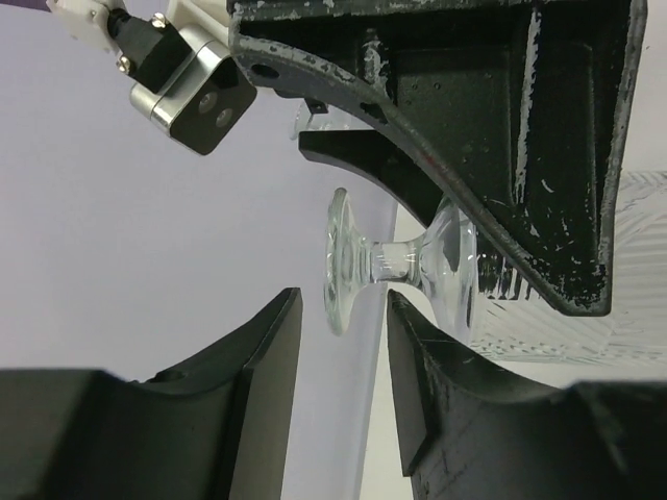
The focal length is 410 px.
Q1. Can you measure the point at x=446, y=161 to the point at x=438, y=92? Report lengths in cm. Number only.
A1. 2.1

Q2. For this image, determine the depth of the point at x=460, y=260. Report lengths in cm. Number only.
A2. 12.9

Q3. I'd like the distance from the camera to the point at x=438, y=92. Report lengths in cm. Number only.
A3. 11.1

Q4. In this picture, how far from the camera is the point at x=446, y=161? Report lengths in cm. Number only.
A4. 10.7

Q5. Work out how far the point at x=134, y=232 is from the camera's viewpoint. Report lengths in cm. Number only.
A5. 49.3

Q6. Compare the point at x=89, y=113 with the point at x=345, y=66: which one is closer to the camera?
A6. point at x=345, y=66

